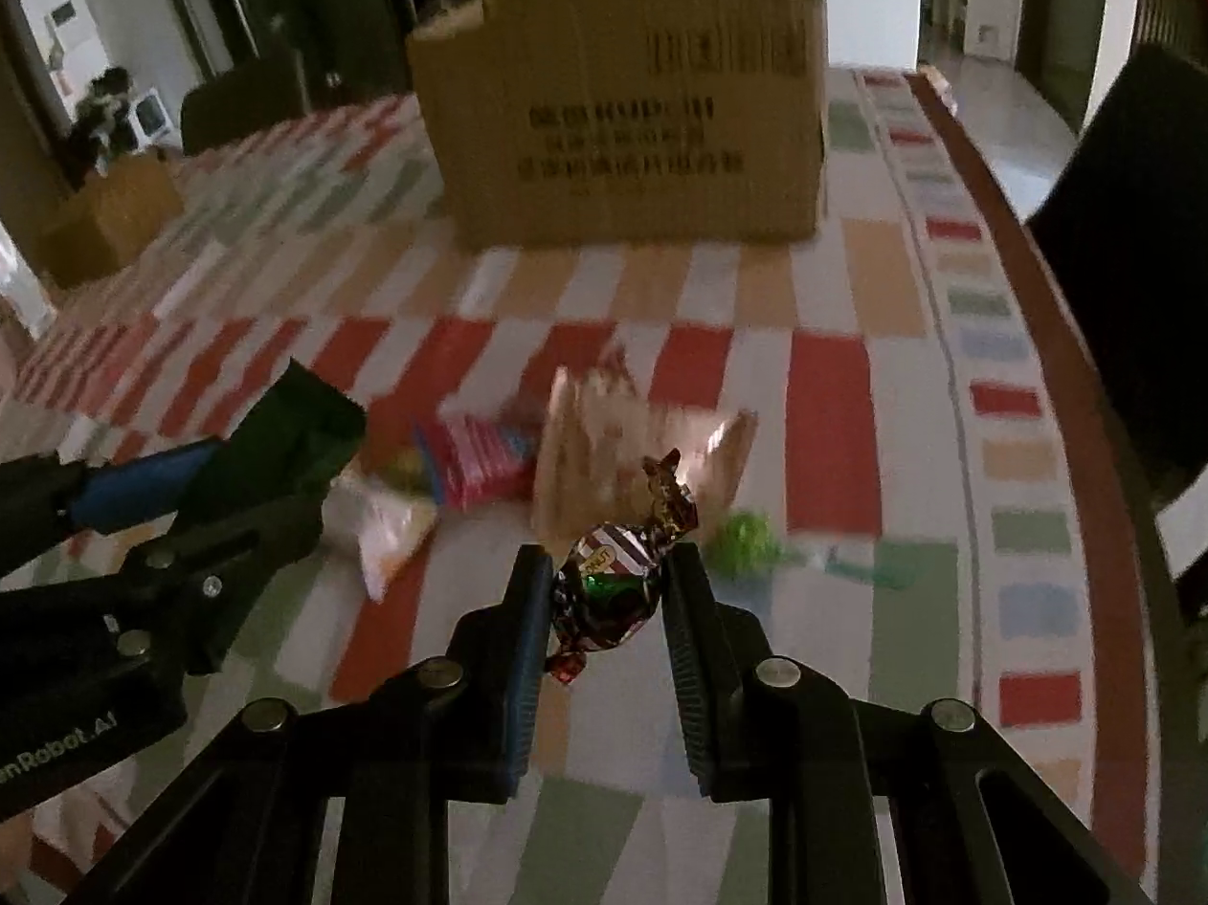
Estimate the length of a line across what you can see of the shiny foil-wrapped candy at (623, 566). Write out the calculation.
Actual size ≈ 4.1 cm
Endpoints: (557, 646), (687, 490)
Size in pixels = √((687 - 557)² + (646 - 490)²) = 203 px
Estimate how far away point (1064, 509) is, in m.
0.205
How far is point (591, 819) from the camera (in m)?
0.169
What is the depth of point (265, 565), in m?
0.121
